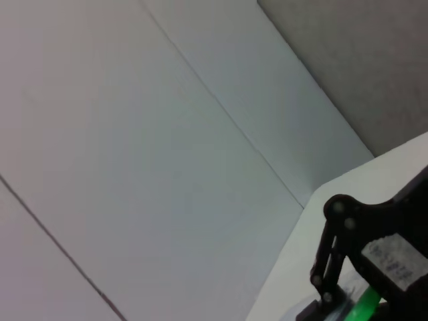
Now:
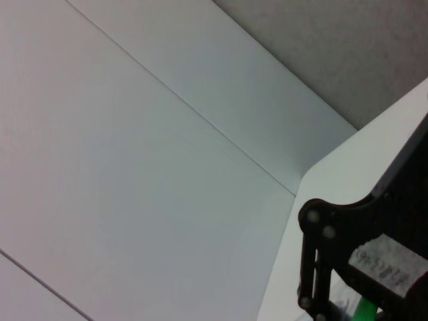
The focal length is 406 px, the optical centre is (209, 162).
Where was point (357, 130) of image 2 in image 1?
[374, 156]
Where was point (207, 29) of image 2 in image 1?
[248, 32]
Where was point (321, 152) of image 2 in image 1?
[335, 172]
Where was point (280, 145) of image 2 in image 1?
[297, 157]
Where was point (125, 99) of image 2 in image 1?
[159, 82]
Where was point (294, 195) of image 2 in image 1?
[303, 207]
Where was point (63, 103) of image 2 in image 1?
[101, 74]
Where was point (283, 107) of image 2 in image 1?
[307, 121]
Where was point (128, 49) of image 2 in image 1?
[170, 36]
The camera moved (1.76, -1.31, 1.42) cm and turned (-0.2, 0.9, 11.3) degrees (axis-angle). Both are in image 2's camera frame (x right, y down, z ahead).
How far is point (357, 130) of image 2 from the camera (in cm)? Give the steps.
Match in image 1: (374, 156)
Lens distortion: small
Without the rotation = (374, 156) rotated by (0.2, -0.9, -11.3) degrees = (362, 123)
Shift in y = 123 - 130 = -7 px, too small to triangulate
Depth by eye ~ 91.3 cm
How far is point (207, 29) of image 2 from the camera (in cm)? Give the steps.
Match in image 1: (248, 32)
Lens distortion: small
Without the rotation = (248, 32) rotated by (0.2, -0.9, -11.3) degrees = (215, 26)
Shift in x = 215 - 207 = 8 px, too small to triangulate
Depth by eye ~ 82.8 cm
